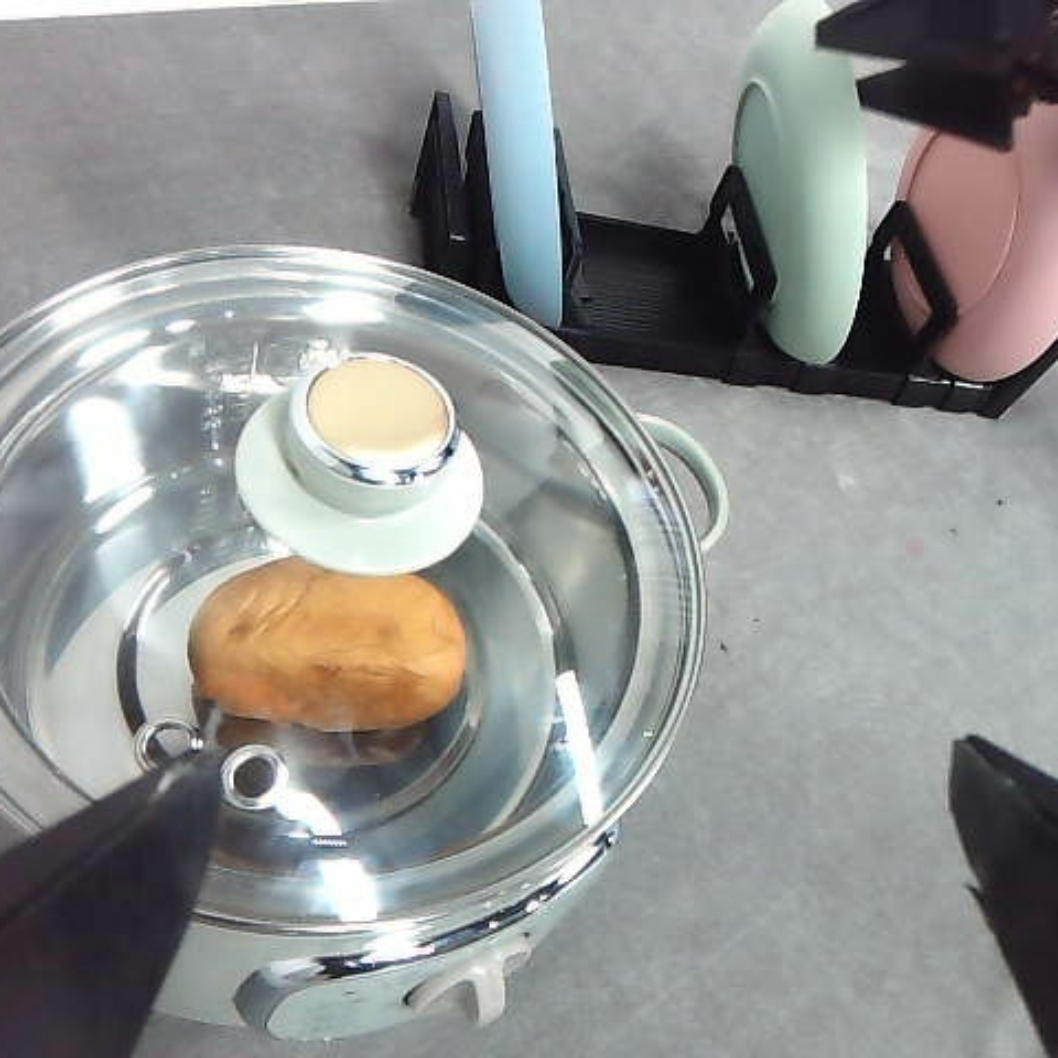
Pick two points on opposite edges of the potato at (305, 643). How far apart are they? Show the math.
Real span ≈ 9.3 cm
Edges: (193, 626), (463, 667)
Apparent span = √((463 - 193)² + (667 - 626)²) = 273 px
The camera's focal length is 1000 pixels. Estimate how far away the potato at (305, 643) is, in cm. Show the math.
Depth = focal length · real span / apparent span = 1000 · 9.3 / 273 = 34.1 cm
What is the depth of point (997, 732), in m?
0.541
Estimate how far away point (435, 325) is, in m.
0.394
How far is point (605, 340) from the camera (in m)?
0.590
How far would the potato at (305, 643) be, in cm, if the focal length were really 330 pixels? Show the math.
Depth = focal length · real span / apparent span = 330 · 9.3 / 273 = 11.2 cm
